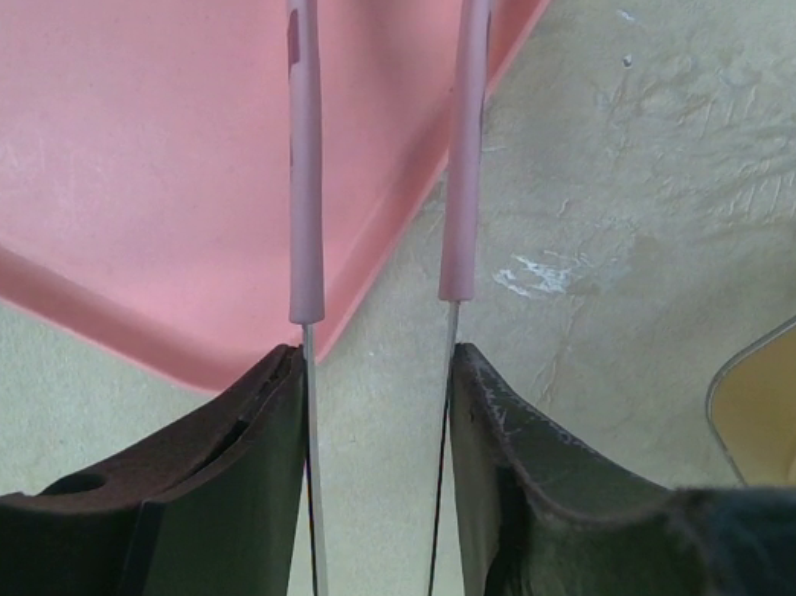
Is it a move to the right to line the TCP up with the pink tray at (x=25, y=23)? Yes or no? no
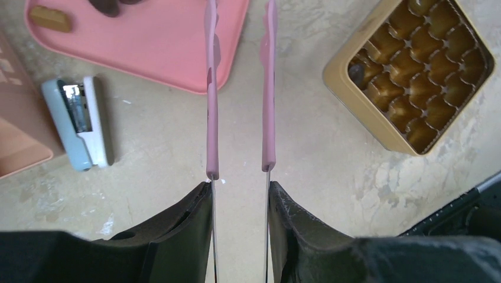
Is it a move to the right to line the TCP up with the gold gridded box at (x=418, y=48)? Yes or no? yes
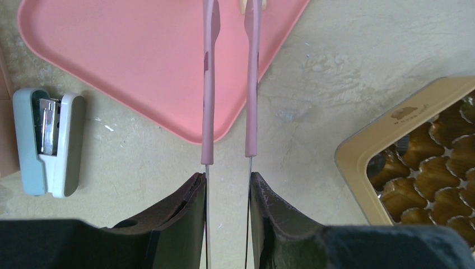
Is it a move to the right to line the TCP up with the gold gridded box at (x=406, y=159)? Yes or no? yes
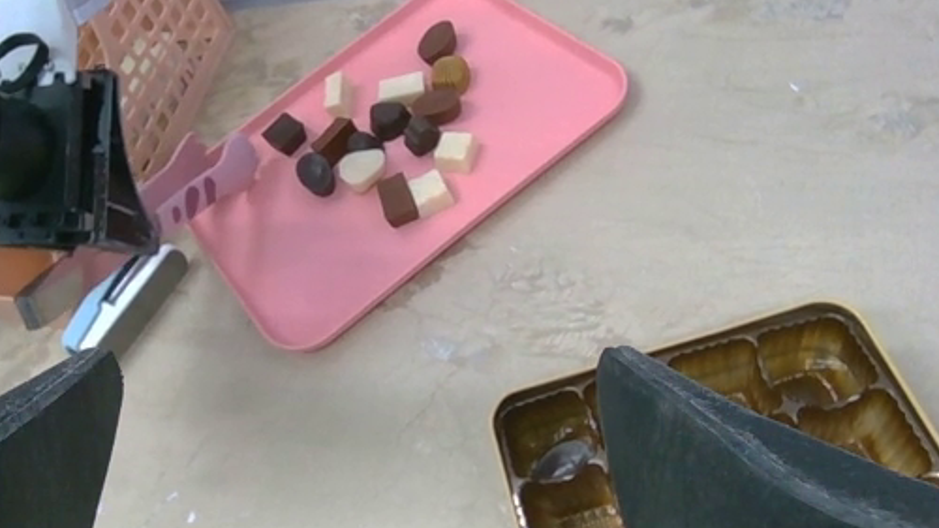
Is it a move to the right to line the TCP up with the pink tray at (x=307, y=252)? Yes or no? no
